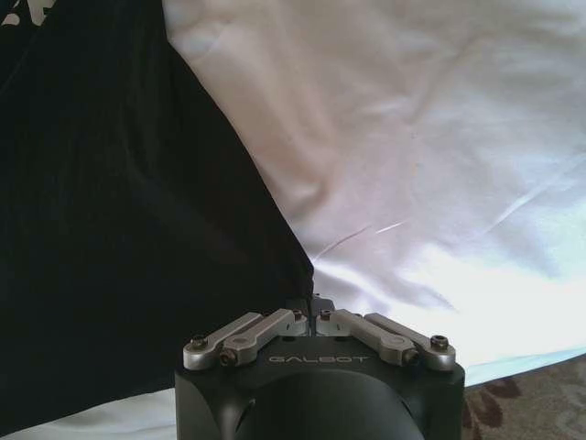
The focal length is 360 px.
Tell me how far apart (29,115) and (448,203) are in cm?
35.2

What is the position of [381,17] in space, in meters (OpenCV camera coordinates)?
(0.070, -0.157, 0.273)

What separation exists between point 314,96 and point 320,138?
0.035 meters

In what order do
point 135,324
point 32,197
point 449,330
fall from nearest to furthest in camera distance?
point 449,330, point 135,324, point 32,197

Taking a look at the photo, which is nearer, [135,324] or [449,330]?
[449,330]

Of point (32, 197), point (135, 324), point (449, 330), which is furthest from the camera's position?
point (32, 197)

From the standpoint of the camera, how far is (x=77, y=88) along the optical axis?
1.038 ft

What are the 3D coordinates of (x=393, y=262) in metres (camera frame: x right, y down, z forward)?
(0.070, 0.027, 0.241)

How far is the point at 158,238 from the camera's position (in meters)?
0.269

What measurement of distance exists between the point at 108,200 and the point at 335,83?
0.198 m

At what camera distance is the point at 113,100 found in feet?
1.003

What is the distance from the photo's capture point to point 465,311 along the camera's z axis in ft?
0.756

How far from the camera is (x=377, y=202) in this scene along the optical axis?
0.248 meters

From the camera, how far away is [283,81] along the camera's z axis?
11.18 inches

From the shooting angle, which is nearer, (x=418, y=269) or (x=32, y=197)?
(x=418, y=269)

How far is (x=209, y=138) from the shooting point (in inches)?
11.19

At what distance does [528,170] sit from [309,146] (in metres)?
0.146

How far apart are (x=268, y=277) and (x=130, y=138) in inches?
6.34

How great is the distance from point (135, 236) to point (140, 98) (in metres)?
0.120

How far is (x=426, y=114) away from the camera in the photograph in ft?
0.817

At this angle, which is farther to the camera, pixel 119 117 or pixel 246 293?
pixel 119 117

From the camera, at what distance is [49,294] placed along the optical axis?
0.276 metres

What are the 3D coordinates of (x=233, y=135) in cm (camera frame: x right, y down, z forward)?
(-4.5, -7.0, 28.7)
